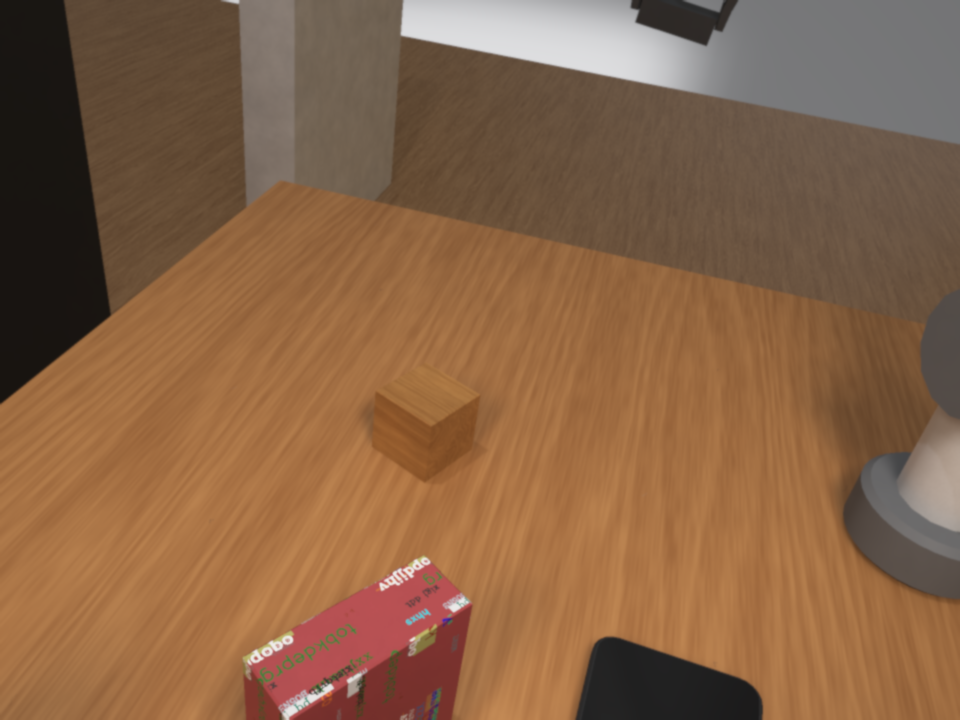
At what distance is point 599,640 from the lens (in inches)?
15.15

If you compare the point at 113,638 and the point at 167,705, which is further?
the point at 113,638

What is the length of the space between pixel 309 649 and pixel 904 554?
0.329 m

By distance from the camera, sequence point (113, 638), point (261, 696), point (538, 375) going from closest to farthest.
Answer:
point (261, 696) < point (113, 638) < point (538, 375)

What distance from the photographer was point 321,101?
210.5 cm

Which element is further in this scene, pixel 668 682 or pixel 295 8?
pixel 295 8

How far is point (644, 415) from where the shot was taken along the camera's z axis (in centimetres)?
54.5

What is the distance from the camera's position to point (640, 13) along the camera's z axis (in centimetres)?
78.1

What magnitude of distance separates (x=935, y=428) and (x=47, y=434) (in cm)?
47.8

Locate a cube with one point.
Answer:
[424,421]

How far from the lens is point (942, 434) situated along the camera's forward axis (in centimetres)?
42.6

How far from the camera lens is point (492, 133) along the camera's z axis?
11.259 feet

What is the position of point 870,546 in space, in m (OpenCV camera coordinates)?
(0.214, 0.102, 0.454)

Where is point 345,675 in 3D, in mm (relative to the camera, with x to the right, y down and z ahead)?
(-42, 98, 258)

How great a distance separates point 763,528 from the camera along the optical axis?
1.546 feet

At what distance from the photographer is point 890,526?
0.440m

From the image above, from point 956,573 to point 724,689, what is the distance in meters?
0.154

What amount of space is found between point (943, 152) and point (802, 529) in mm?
4237
